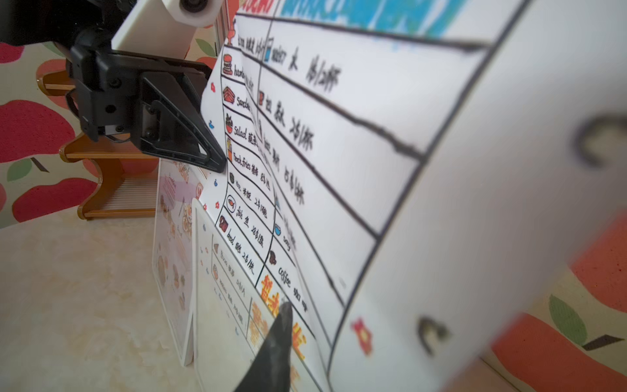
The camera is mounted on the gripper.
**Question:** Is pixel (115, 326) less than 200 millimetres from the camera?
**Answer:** nope

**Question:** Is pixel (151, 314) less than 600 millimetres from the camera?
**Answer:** yep

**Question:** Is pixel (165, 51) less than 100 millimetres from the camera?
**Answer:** nope

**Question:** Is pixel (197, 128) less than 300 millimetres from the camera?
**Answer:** yep

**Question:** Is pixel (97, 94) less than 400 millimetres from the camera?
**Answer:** yep

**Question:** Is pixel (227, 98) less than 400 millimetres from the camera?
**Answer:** yep

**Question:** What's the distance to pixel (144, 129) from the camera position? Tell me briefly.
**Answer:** Pixel (144, 129) lies at roughly 167 millimetres from the camera.

